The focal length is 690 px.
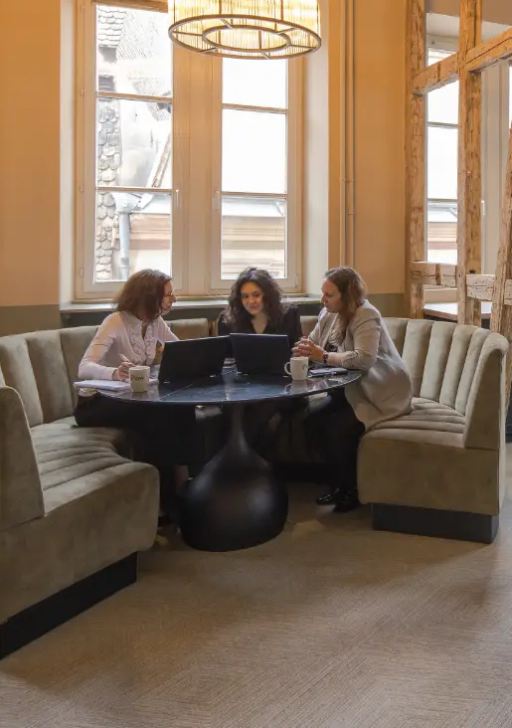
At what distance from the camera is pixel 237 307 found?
3676 millimetres

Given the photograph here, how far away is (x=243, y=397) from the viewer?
2.66m

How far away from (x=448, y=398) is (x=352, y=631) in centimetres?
165

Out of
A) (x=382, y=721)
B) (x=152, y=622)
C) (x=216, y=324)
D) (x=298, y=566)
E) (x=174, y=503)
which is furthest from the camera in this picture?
(x=216, y=324)

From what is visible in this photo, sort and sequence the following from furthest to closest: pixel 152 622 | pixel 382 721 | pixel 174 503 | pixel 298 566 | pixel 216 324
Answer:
1. pixel 216 324
2. pixel 174 503
3. pixel 298 566
4. pixel 152 622
5. pixel 382 721

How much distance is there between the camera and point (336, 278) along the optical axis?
136 inches

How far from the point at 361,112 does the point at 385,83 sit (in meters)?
0.29

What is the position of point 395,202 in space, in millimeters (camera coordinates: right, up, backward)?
(980, 1139, -4795)

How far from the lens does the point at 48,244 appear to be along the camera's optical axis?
12.9ft

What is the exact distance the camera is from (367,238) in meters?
4.74

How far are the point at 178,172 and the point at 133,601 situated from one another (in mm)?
2853

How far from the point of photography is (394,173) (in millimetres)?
4769

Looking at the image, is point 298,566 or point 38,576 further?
point 298,566

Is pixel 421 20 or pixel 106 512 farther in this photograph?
pixel 421 20

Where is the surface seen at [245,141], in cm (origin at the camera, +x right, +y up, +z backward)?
(-8, 154, -467)

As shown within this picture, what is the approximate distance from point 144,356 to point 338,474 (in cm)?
118

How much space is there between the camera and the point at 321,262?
4.70 m

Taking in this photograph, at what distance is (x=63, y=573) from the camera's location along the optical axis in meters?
2.34

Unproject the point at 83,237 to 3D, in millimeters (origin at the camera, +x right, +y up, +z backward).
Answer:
(-1098, 805, -4297)

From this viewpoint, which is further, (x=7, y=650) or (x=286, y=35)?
(x=286, y=35)

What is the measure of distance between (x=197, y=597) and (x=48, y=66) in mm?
3017

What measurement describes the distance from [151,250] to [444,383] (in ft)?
6.73

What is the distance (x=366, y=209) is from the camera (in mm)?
4716
